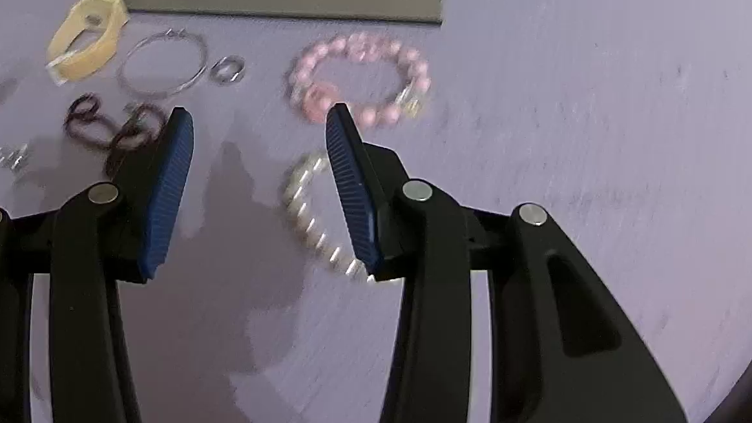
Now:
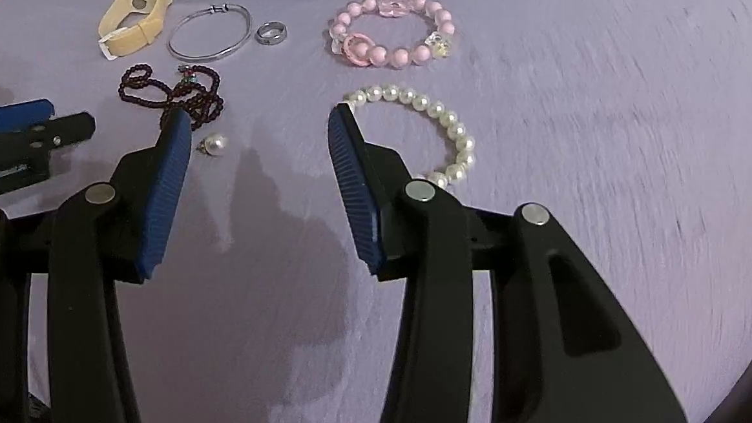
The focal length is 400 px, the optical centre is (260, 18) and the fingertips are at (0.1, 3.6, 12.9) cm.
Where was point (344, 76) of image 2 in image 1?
[303, 131]
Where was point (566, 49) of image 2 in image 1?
[548, 112]
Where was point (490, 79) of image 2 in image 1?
[462, 148]
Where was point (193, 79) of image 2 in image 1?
[141, 120]
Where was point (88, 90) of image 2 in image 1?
[36, 118]
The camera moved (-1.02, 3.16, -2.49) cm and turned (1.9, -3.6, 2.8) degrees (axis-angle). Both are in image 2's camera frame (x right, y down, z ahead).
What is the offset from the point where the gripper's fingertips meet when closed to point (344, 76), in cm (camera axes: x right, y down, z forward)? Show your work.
In image 1: (303, 131)
Lens distortion: small
Corrected for the turn = (303, 131) rotated by (-1.9, 3.6, -2.8) degrees = (335, 144)
Disparity in y = 144 − 76 = 68 px
Pixels from centre = 144 − 18 = 126 px
Depth = (focal length × move down − pixels from centre × move ahead) / disparity = (400 × 3.16 − 126 × (-2.49)) / 68 = (1264 − (-313.74)) / 68 = 1577.74 / 68 = 23.2 cm
Right of the camera ≈ 5.0 cm
Down from the camera ≈ 3.4 cm
Offset = (right, down, depth) − fingertips = (5.0, 3.4, 23.2) − (0.1, 3.6, 12.9) = (4.9, -0.2, 10.3) cm
If I closed now, would that point be between the fingertips? no
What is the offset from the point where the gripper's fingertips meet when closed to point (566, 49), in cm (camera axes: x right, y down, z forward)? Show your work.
In image 1: (548, 112)
Lens distortion: too large to triangulate
Depth ≈ 18.6 cm
Right of the camera ≈ 18.3 cm
Down from the camera ≈ 1.9 cm
Offset = (right, down, depth) − fingertips = (18.3, 1.9, 18.6) − (0.1, 3.6, 12.9) = (18.2, -1.7, 5.7) cm
If I closed now, would that point be between the fingertips? no
